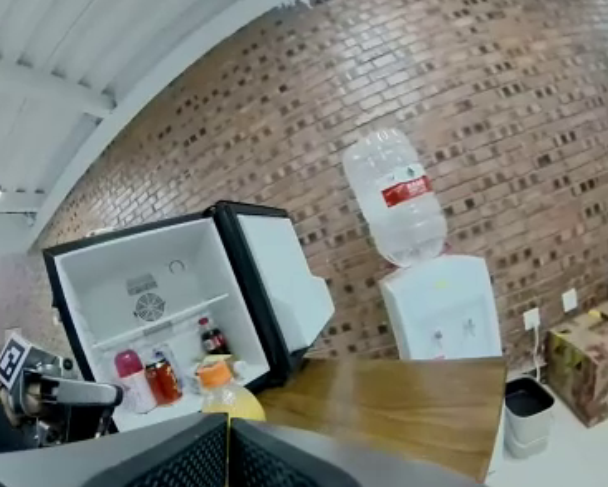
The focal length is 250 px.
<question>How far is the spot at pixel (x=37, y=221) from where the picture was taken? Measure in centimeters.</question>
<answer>The camera is 186.1 centimeters from the spot at pixel (x=37, y=221).</answer>
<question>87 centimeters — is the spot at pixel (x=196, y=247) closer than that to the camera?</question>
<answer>yes</answer>
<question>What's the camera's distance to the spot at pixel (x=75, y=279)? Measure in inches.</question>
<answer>About 16.7 inches.</answer>
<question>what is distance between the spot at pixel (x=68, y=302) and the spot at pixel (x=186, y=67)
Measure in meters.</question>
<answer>1.744 meters</answer>
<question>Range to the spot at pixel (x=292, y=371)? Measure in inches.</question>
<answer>The camera is 22.8 inches from the spot at pixel (x=292, y=371).</answer>
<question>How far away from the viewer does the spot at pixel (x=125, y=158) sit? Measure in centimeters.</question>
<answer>That's 157.6 centimeters.</answer>
